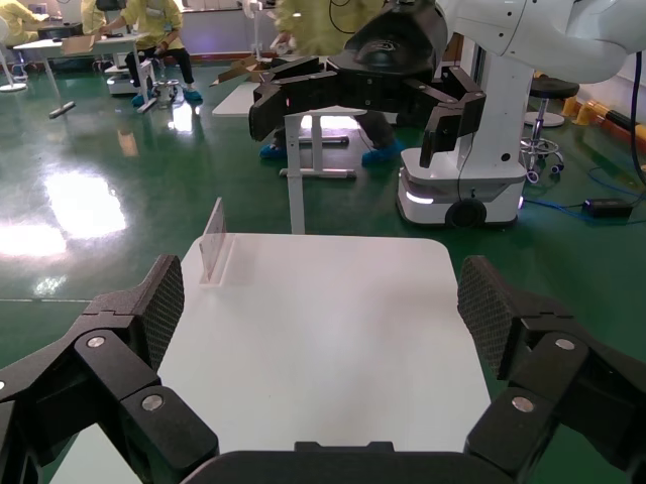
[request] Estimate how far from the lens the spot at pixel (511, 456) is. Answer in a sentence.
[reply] The spot at pixel (511, 456) sits about 7.4 centimeters away.
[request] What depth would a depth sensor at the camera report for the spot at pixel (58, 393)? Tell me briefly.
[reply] 9.3 centimeters or so.
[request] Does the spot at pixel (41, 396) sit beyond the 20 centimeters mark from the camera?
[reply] no
